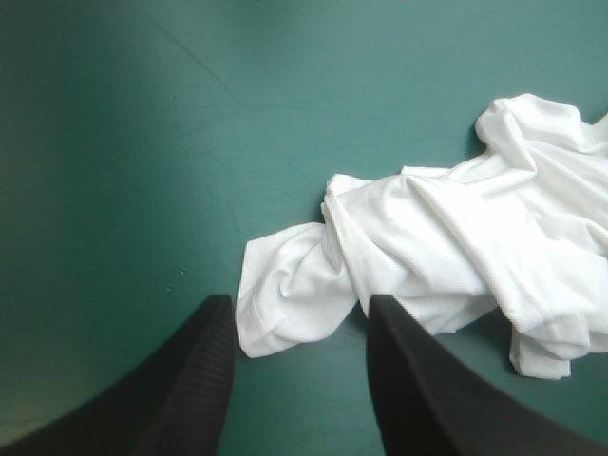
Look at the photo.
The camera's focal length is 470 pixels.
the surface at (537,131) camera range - 0.35 meters
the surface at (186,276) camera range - 0.31 meters
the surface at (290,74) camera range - 0.36 meters
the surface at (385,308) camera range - 0.11 meters
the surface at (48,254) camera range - 0.30 meters
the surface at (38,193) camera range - 0.31 meters
